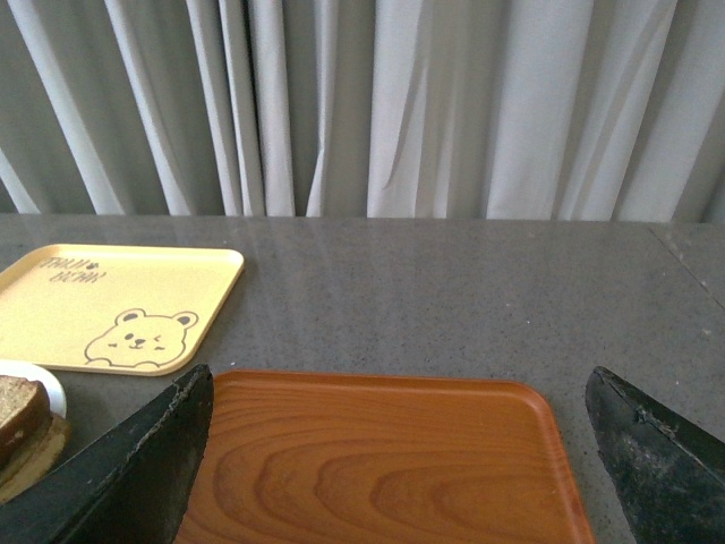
quick check: the spot at 552,135 or the brown wooden tray at pixel 374,465 closer to cam? Tell me briefly.
That would be the brown wooden tray at pixel 374,465.
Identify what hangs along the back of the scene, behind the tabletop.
A pleated curtain
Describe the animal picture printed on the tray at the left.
It is a simple line drawing of a bear's face.
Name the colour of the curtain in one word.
Grey
